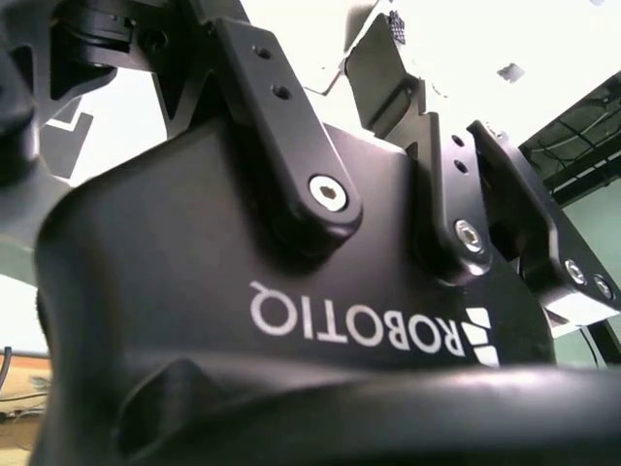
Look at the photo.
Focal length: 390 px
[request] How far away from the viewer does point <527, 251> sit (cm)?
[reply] 11.9 cm
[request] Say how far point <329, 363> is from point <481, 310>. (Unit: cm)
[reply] 4.7 cm
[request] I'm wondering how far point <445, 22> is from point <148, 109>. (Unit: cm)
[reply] 13.5 cm
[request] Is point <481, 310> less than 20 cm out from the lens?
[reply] yes
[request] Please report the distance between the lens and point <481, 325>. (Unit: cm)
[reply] 8.8 cm
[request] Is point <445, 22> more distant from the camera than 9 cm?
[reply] yes
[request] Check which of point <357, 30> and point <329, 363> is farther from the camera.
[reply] point <357, 30>
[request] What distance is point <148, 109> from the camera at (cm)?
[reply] 18.0 cm
